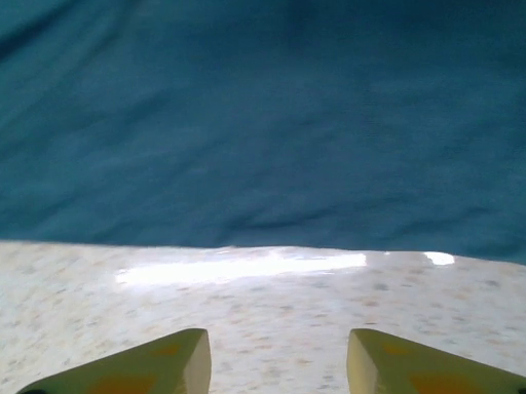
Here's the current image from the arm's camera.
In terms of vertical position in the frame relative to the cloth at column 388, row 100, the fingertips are further down.
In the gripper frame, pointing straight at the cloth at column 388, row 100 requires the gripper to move up.
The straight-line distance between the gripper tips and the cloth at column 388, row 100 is 11 centimetres.
